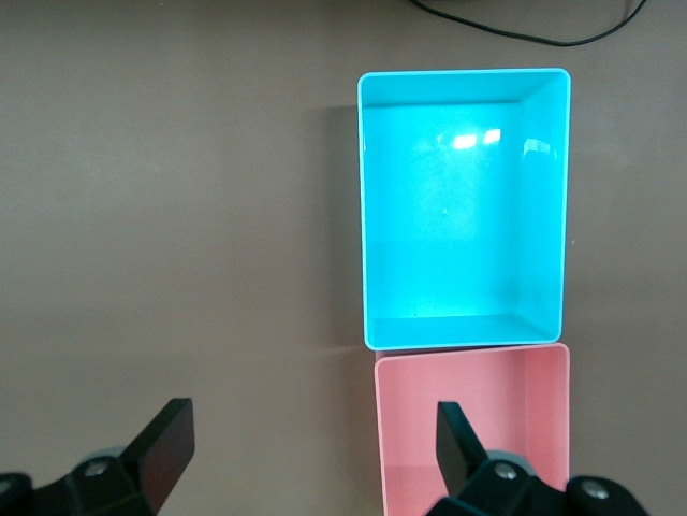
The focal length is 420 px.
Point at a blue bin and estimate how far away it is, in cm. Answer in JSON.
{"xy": [464, 149], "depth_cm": 57.4}
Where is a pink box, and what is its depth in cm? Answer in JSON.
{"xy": [511, 391], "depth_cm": 61.3}
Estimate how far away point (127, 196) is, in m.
0.570
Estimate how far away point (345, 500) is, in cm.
63.2
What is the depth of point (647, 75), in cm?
56.4
